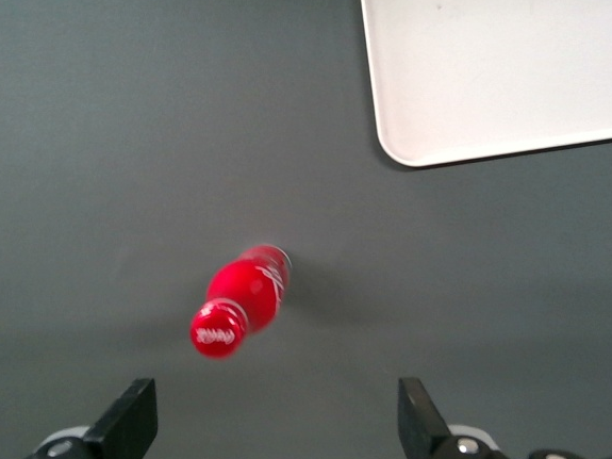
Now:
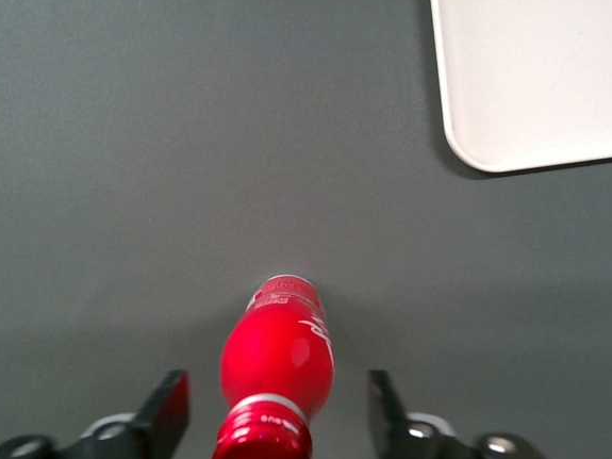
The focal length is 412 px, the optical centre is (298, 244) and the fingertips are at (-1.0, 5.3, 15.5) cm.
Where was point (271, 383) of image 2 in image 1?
[228, 297]
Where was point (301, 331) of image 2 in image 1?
[258, 275]
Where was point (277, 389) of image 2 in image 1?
[231, 299]
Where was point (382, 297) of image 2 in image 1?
[337, 263]
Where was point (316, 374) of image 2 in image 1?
[265, 301]
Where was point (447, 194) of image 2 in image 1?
[381, 182]
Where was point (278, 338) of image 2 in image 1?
[243, 275]
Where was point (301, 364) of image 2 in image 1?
[256, 292]
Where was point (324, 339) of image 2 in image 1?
[271, 279]
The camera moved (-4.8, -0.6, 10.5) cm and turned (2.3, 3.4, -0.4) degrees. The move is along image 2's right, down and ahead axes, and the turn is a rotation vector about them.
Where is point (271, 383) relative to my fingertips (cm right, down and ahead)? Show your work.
In image 1: (228, 297)
Lens distortion: small
Corrected for the turn = (228, 297) rotated by (-2.3, -3.4, 0.4) degrees = (202, 314)
Disparity in x = 202 - 271 = -69 px
Pixels from centre = 202 - 298 = -96 px
Depth = (focal length * move right - pixels from centre * move ahead) / disparity = (412 * (-4.8) - (-96) * 10.5) / (-69) = (-1977.6 - (-1008)) / (-69) = -969.6 / (-69) = 14.1 cm
Right of the camera = (x - centre x) * depth / focal length = (271 - 298) * 14.1 / 412 = -0.9 cm
Down from the camera = (y - centre y) * depth / focal length = (383 - 244) * 14.1 / 412 = 4.8 cm
From the fingertips = (right, down, depth) - fingertips = (-0.9, 4.8, 14.1) - (-1.0, 5.3, 15.5) = (0.1, -0.5, -1.4) cm
Would closing now pinch that exact spot? yes
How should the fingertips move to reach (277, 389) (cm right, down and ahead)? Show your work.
In image 1: (231, 299)
Lens distortion: small
Corrected for the turn = (231, 299) rotated by (-2.3, -3.4, 0.4) degrees = (205, 316)
Disparity in y = 316 - 389 = -73 px
Pixels from centre = 316 - 244 = 72 px
Depth = (focal length * move down - pixels from centre * move ahead) / disparity = (412 * (-0.6) - 72 * 10.5) / (-73) = (-247.2 - 756) / (-73) = -1003.2 / (-73) = 13.7 cm
Right of the camera = (x - centre x) * depth / focal length = (277 - 298) * 13.7 / 412 = -0.7 cm
Down from the camera = (y - centre y) * depth / focal length = (389 - 244) * 13.7 / 412 = 4.8 cm
From the fingertips = (right, down, depth) - fingertips = (-0.7, 4.8, 13.7) - (-1.0, 5.3, 15.5) = (0.3, -0.5, -1.8) cm
Would closing now pinch that exact spot? yes
